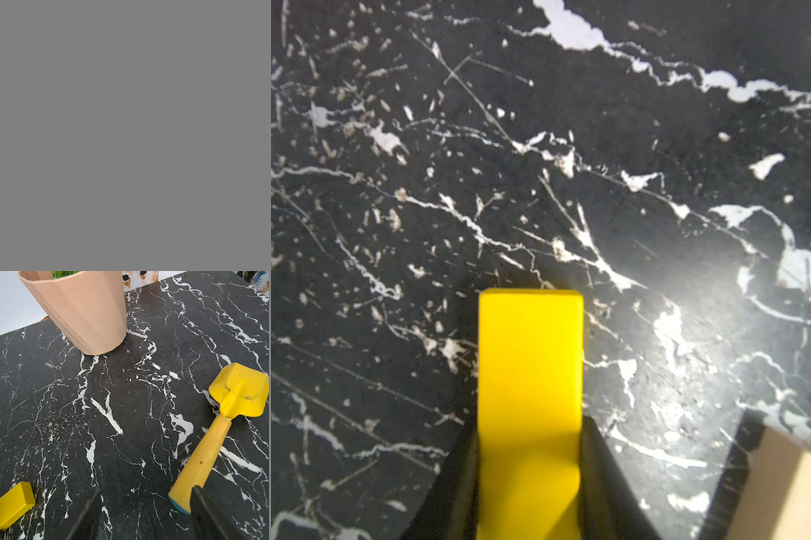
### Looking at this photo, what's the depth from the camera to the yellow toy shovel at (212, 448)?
Its depth is about 15.0 centimetres.

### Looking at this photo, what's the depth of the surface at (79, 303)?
Its depth is about 20.0 centimetres.

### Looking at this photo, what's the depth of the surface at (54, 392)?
Its depth is about 26.9 centimetres.

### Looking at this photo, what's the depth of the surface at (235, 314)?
Its depth is about 27.2 centimetres.

